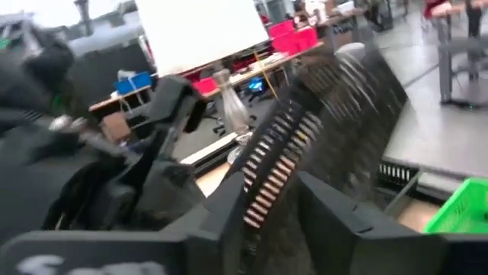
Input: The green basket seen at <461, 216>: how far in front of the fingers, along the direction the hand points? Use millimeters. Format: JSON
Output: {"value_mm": 145}
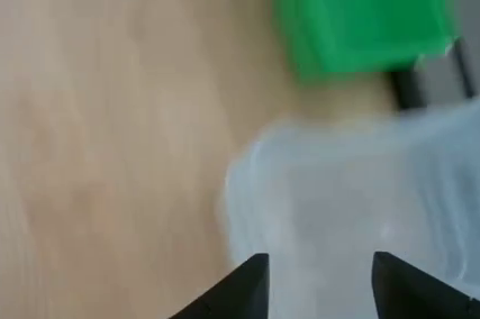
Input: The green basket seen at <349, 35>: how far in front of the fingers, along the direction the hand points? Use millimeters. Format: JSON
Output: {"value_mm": 228}
